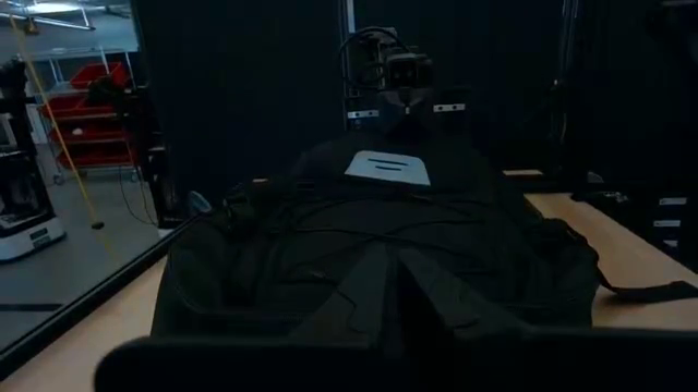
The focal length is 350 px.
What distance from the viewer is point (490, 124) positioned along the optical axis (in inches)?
40.59

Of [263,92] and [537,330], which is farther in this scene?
[263,92]

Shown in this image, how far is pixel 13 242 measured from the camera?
279.4 cm

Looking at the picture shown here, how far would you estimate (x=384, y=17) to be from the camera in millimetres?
1028

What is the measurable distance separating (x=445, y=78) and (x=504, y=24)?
0.21 metres

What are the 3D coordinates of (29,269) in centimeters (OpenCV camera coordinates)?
(-243.6, 53.0, 264.5)

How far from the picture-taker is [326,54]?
4.104 ft

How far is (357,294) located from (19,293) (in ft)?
10.58

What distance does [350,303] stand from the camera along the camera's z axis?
0.07 metres

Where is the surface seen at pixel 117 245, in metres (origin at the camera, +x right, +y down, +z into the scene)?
(-1.941, 0.381, 2.897)

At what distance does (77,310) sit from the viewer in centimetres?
44.1

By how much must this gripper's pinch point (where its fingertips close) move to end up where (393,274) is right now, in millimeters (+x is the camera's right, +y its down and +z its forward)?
(0, 0, -21)

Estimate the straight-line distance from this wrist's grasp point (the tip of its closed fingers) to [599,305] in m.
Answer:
0.40

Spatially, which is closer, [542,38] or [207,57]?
[542,38]

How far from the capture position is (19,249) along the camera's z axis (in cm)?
282.5

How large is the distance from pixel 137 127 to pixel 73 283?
1159 millimetres

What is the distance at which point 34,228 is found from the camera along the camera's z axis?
292.5 cm

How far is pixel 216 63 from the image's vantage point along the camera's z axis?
4.385 ft

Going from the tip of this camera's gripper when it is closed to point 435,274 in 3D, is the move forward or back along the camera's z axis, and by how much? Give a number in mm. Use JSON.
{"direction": "back", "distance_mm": 29}

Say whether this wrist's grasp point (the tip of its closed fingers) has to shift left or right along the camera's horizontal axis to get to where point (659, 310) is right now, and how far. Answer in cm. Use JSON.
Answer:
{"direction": "right", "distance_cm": 31.5}

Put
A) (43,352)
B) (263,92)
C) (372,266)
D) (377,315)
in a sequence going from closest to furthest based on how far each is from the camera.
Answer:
(377,315), (372,266), (43,352), (263,92)

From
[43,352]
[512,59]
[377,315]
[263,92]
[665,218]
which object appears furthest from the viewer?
[263,92]

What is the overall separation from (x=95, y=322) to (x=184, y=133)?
118.3 centimetres

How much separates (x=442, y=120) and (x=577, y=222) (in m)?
0.30

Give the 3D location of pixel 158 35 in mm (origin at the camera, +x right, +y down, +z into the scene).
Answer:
(-740, -631, 1340)

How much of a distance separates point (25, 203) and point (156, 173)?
1.40 meters
